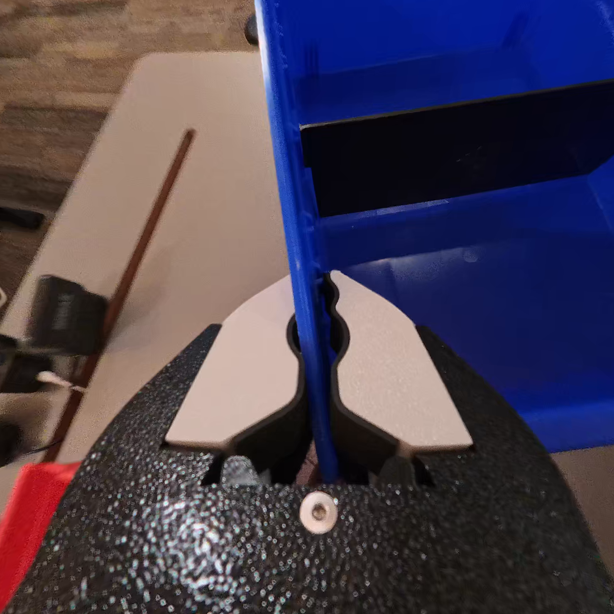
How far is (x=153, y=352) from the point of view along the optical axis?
1.238ft

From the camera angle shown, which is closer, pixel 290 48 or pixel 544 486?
pixel 544 486

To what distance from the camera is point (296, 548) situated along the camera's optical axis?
47 millimetres

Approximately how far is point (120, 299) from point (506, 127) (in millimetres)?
435

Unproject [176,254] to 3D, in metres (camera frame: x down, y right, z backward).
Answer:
(-0.070, -0.169, -0.406)

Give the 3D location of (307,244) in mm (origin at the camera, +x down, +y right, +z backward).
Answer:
(-24, 0, -114)

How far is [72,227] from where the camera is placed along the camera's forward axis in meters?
0.460

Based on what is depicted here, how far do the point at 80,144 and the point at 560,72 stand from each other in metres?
2.040

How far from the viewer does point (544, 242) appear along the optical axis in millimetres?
192

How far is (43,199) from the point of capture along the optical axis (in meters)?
1.544

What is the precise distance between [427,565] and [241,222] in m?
0.396

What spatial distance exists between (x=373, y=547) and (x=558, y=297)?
0.665 ft

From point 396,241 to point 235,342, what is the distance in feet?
0.483

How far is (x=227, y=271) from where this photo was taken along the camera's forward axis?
38.4cm

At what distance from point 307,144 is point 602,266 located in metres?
0.192

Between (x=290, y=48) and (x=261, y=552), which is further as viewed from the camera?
(x=290, y=48)

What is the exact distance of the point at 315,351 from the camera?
96 millimetres

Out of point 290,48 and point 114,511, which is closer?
point 114,511

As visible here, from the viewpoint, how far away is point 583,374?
0.174 m

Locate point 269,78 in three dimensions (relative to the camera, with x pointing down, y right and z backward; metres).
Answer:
(-0.083, -0.014, -0.110)

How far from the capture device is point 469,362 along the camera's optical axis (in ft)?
0.599
